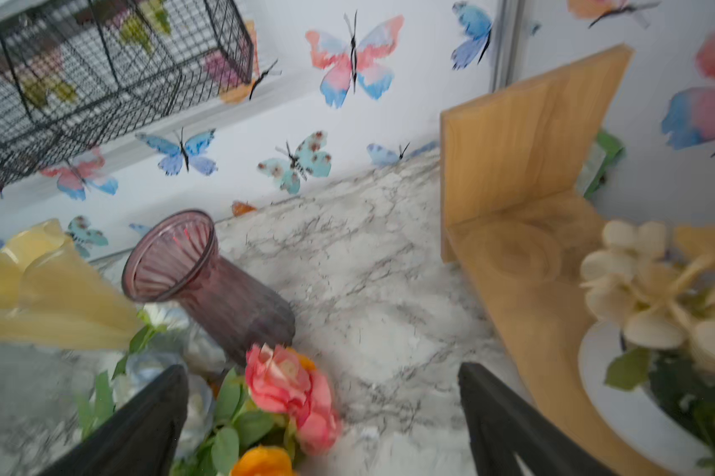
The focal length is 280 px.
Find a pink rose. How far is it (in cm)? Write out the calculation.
Pixel: (286, 378)
Opposite edges: (245, 377), (311, 380)
Apparent size = sqrt((311 - 245)**2 + (380 - 377)**2) = 66 px
Real size ~ 7.0 cm
Depth = focal length * real size / apparent size = 280 * 7.0 / 66 = 29.7 cm
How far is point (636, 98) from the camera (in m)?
0.296
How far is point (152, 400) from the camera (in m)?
0.079
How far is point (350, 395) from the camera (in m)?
0.340
